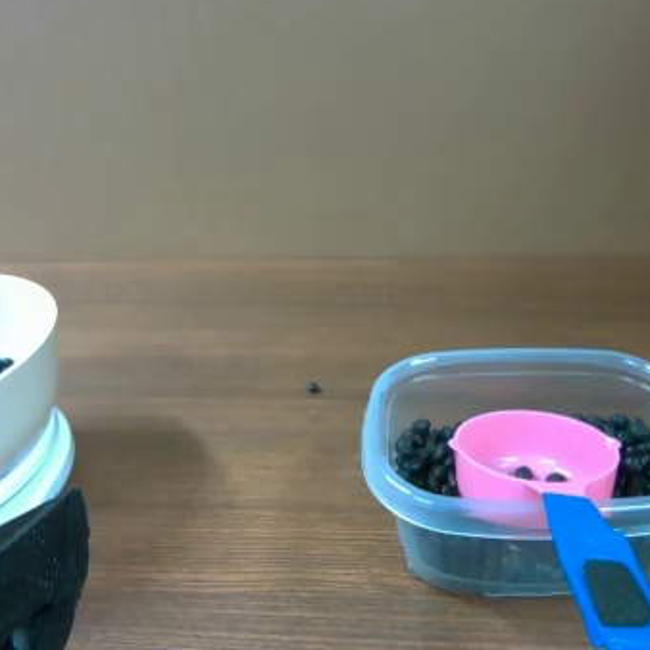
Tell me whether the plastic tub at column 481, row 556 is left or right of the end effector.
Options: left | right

right

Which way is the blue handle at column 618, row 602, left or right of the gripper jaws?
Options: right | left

right

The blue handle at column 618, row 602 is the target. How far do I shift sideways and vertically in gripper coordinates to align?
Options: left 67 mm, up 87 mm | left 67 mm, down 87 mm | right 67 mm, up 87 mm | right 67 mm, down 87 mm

right 67 mm, down 87 mm

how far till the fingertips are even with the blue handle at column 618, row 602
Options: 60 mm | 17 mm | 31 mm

60 mm

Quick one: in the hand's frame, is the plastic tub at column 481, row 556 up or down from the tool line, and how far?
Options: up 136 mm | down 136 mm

down 136 mm

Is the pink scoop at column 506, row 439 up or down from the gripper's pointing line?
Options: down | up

down

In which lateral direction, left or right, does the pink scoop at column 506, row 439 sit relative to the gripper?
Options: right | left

right

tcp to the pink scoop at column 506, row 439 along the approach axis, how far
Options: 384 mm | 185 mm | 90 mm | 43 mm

185 mm

